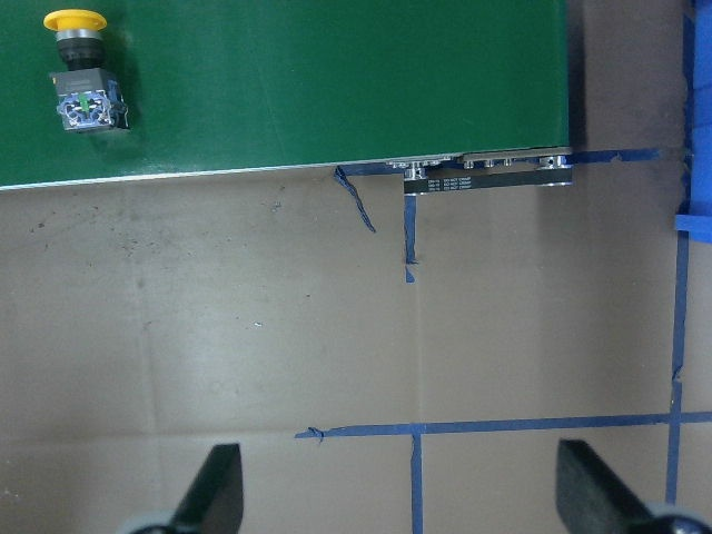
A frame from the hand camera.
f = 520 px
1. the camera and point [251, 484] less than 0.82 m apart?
Yep
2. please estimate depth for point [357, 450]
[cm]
Approximately 48 cm
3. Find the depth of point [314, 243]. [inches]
Approximately 18 in
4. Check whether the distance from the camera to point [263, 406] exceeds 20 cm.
Yep
